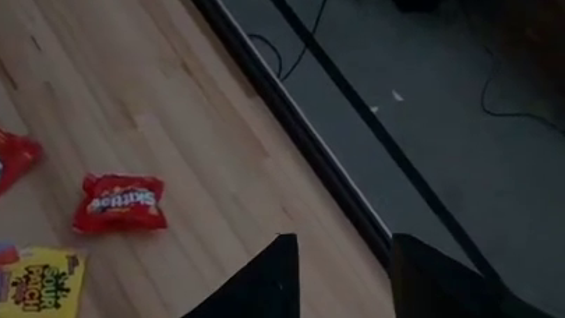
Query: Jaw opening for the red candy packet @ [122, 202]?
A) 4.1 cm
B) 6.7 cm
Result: B
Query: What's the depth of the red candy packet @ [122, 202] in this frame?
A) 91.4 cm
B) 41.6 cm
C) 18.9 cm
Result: B
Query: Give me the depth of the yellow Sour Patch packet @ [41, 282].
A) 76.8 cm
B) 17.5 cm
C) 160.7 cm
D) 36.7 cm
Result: D
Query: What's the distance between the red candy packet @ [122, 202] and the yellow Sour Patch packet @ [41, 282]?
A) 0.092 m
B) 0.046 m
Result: A
